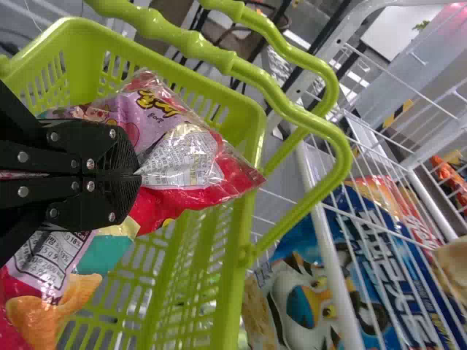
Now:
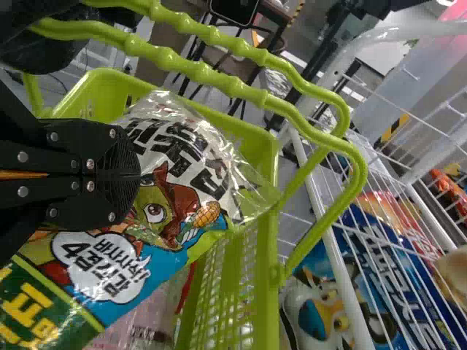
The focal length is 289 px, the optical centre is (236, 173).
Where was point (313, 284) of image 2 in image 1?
[303, 269]
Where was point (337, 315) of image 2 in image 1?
[326, 303]
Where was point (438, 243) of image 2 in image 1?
[438, 232]
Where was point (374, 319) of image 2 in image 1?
[365, 308]
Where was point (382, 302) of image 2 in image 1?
[374, 292]
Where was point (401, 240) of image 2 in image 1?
[399, 227]
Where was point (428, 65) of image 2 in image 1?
[437, 50]
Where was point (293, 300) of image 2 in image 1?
[281, 285]
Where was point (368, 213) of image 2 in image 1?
[365, 198]
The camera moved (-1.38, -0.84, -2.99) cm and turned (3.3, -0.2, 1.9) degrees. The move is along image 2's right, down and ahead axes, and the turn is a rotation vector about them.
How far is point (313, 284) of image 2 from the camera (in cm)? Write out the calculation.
Match in image 1: (303, 269)
Lens distortion: small
Without the rotation = (303, 269) rotated by (-3.3, 0.2, -1.9) degrees = (309, 286)
Disparity in x = 309 - 313 = -4 px, too small to triangulate
Depth by eye: about 41.9 cm
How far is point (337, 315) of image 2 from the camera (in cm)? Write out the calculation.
Match in image 1: (326, 303)
Lens distortion: small
Without the rotation = (326, 303) rotated by (-3.3, 0.2, -1.9) degrees = (334, 321)
Disparity in y = 321 - 315 = 6 px, too small to triangulate
Depth by eye: about 37.6 cm
